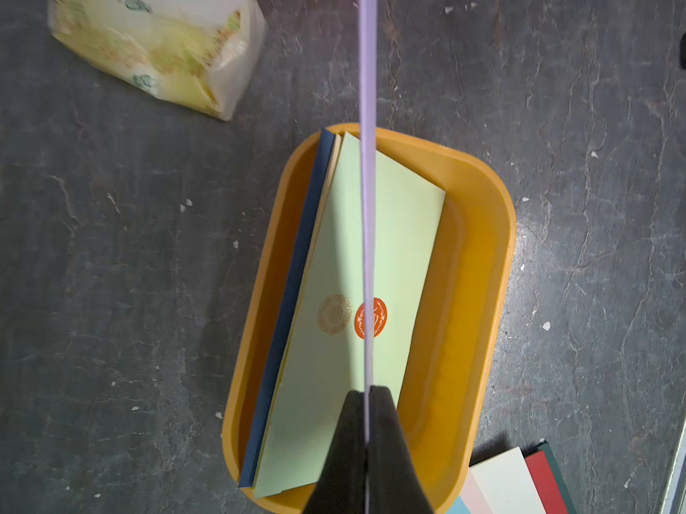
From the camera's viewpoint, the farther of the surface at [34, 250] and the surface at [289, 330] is the surface at [34, 250].
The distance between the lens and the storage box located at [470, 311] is 20 cm.
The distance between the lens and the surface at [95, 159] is 26 cm.
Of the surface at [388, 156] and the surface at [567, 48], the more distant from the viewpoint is the surface at [567, 48].
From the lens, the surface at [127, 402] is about 26 cm away.
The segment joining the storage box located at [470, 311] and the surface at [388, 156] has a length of 12 cm.
